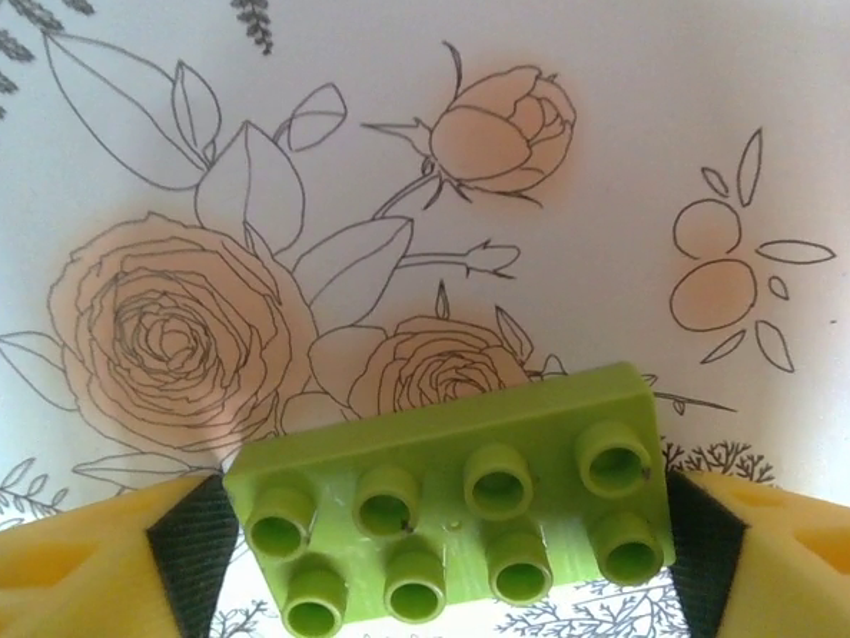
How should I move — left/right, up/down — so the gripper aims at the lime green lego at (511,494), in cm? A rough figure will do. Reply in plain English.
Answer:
To face the lime green lego head-on, the hand should translate 1 cm to the right and 1 cm up.
